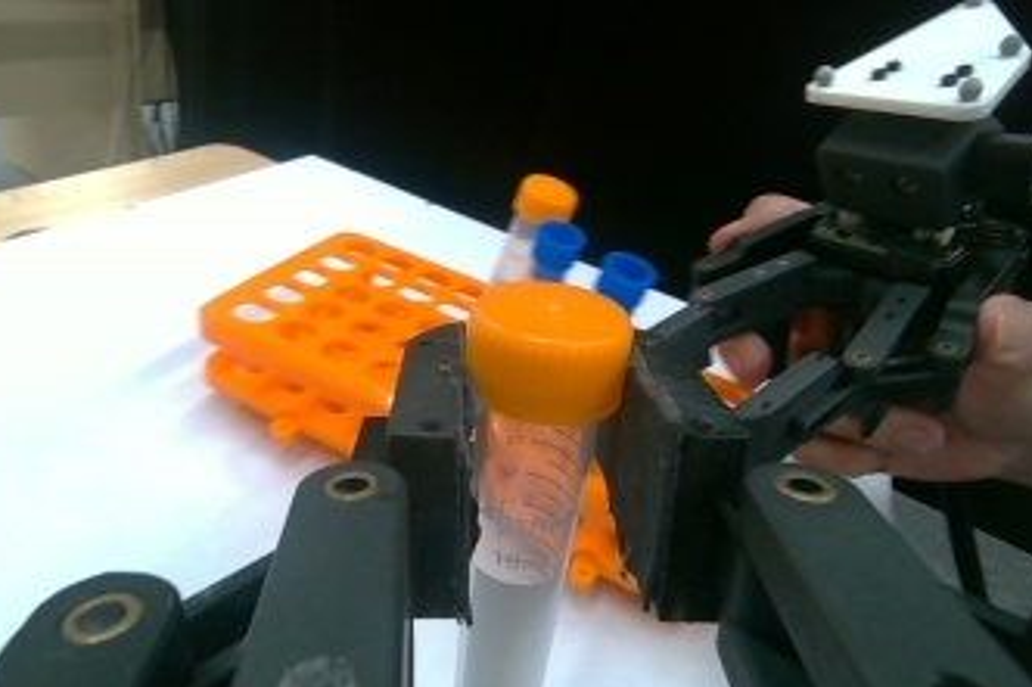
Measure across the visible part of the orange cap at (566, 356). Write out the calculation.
Actual span ≈ 2.3 cm
Endpoints: (467, 337), (626, 369)
Span in the image = √((626 - 467)² + (369 - 337)²) = 162 px
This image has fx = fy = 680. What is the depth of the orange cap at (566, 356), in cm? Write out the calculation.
Depth = focal length · actual span / span in the image = 680 · 2.3 / 162 = 9.7 cm
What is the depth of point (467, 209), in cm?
127.6
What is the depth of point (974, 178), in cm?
22.0
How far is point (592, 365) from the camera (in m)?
0.094
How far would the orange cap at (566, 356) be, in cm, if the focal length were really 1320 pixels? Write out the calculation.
Depth = focal length · actual span / span in the image = 1320 · 2.3 / 162 = 18.7 cm
